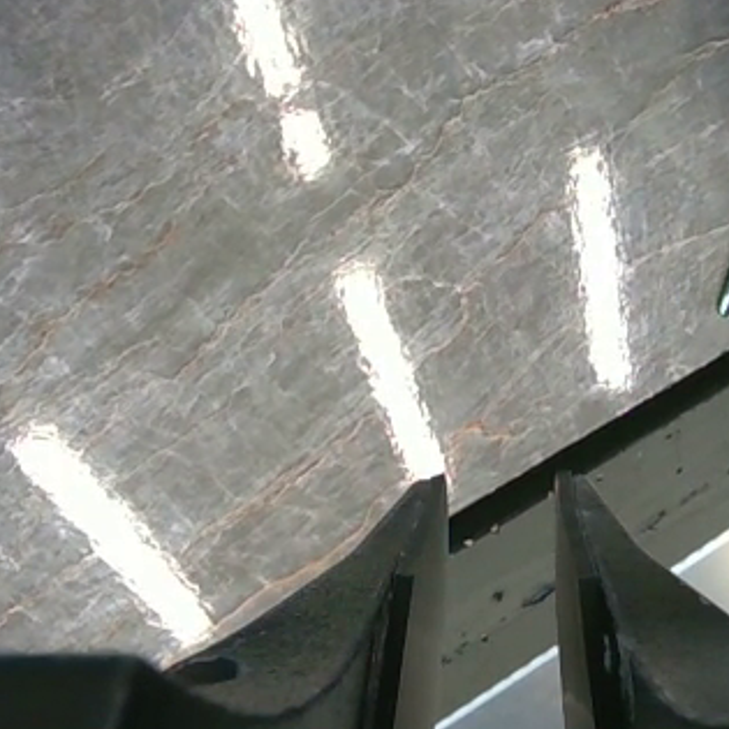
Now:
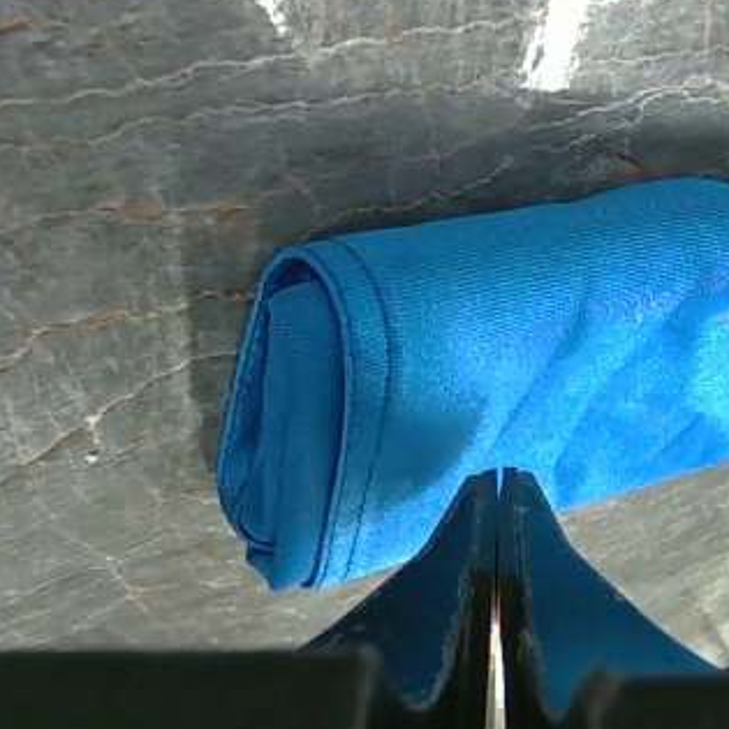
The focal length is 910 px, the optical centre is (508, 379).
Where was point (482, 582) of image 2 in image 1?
on the gripper
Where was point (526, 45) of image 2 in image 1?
out of view
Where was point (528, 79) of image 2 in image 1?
out of view
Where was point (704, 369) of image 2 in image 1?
out of view
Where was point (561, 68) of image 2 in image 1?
out of view
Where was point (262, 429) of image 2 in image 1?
out of view
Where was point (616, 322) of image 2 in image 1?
out of view
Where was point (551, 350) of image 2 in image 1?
out of view
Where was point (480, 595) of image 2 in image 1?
on the gripper
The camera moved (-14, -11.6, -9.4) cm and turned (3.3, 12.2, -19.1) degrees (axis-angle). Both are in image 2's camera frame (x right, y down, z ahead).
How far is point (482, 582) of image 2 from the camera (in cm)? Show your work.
Same point in image 1: it moves with the camera, so can't triangulate
Estimated depth ≈ 9.9 cm
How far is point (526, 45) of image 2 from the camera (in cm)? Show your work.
Same point in image 1: out of view, so can't triangulate
Estimated depth ≈ 12.8 cm
